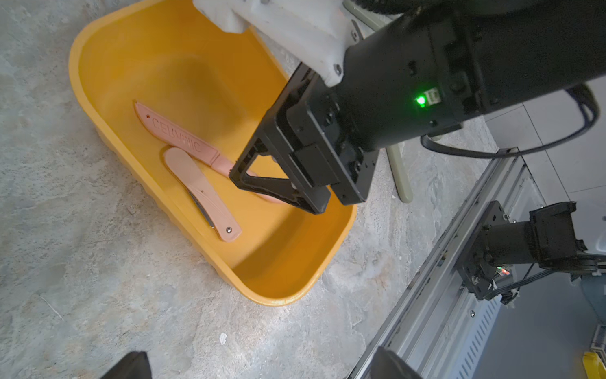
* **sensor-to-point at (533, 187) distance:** 27.5 inches
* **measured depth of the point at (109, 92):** 8.5 inches
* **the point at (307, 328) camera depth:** 11.2 inches
